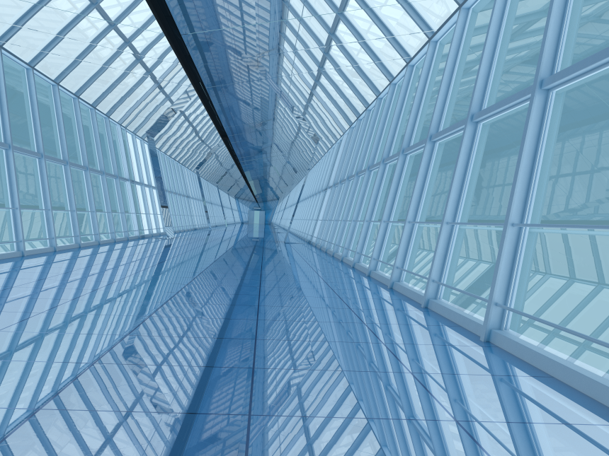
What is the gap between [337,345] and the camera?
517 centimetres

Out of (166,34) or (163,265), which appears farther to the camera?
(163,265)

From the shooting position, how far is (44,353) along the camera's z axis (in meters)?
4.45

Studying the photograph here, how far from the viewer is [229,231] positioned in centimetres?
4291

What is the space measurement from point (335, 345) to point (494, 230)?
910 inches

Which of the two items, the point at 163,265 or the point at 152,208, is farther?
the point at 152,208

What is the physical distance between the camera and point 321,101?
54.9 ft

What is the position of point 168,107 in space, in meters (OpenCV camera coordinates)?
(-3.80, -3.22, 16.52)

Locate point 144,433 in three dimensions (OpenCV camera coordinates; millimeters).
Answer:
(-704, 848, 3033)

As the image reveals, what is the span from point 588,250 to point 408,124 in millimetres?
25395

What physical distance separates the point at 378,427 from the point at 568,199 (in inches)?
1276

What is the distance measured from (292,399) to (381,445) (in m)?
0.75

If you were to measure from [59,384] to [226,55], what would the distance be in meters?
7.60

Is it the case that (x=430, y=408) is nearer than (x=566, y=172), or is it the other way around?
(x=430, y=408)

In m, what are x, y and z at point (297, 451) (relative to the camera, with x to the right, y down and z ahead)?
(-0.03, 0.87, 2.91)

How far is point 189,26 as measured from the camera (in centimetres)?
839

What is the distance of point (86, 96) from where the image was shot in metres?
18.3

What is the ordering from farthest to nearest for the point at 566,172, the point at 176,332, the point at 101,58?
1. the point at 566,172
2. the point at 101,58
3. the point at 176,332

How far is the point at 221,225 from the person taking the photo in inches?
2513

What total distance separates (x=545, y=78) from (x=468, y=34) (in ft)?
91.9

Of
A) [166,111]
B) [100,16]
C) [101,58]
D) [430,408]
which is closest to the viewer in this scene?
[430,408]

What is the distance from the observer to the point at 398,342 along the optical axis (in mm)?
5393

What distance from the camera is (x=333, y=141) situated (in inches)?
1026
